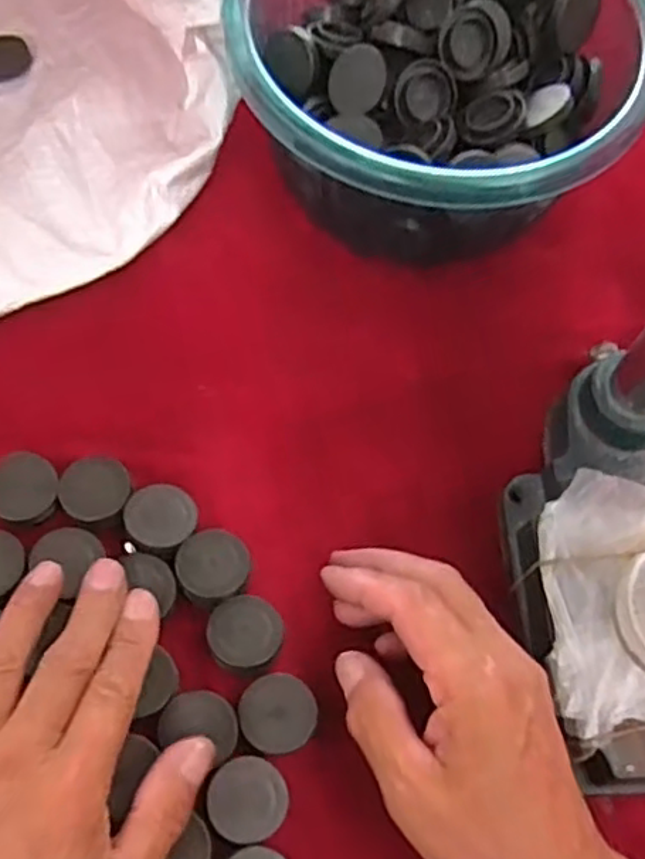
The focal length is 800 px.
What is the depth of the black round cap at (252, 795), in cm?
32.5
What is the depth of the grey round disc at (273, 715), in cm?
34.5
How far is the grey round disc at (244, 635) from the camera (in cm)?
35.7
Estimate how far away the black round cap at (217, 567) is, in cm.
36.8
